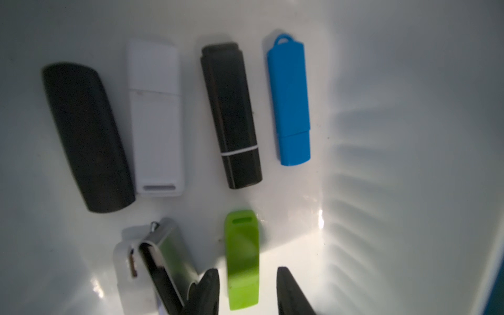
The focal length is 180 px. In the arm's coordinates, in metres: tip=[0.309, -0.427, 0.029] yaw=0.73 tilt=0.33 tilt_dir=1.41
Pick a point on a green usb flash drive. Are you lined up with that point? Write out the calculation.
Green usb flash drive: at (242, 246)
Going straight down, the gripper lands at: (248, 260)
Error right in the image ≈ -0.003 m
Error up in the image ≈ 0.008 m
Image right, in the arm's axes = (cos(yaw), sin(yaw)) = (cos(0.73), sin(0.73)) = (0.745, 0.667)
Image up, in the arm's axes = (-sin(yaw), cos(yaw)) = (-0.667, 0.745)
Move = error right × image right + error up × image up = -0.003 × (0.745, 0.667) + 0.008 × (-0.667, 0.745) = (-0.008, 0.004) m
Target = tip + move = (0.309, -0.427) + (-0.008, 0.004) = (0.301, -0.423) m
Distance to move = √((-0.008)² + 0.004²) = 0.009 m
Lined up (within 0.02 m)? 0.009 < 0.02, so yes
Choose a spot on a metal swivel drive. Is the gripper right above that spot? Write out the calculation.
Metal swivel drive: at (163, 259)
Going straight down, the gripper lands at: (248, 260)
Error right in the image ≈ -0.041 m
Error up in the image ≈ 0.013 m
Image right, in the arm's axes = (cos(yaw), sin(yaw)) = (cos(0.73), sin(0.73)) = (0.745, 0.667)
Image up, in the arm's axes = (-sin(yaw), cos(yaw)) = (-0.667, 0.745)
Move = error right × image right + error up × image up = -0.041 × (0.745, 0.667) + 0.013 × (-0.667, 0.745) = (-0.039, -0.018) m
Target = tip + move = (0.309, -0.427) + (-0.039, -0.018) = (0.270, -0.445) m
Distance to move = √((-0.039)² + (-0.018)²) = 0.043 m
Lined up (within 0.02 m)? 0.043 ≥ 0.02, so no
